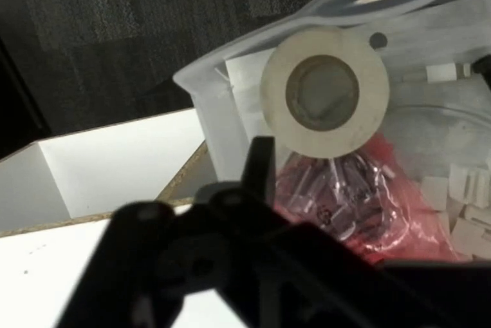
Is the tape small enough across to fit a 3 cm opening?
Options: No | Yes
No
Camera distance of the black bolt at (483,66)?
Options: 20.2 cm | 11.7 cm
20.2 cm
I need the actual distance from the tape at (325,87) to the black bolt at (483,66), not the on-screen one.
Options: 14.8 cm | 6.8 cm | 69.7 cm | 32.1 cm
6.8 cm
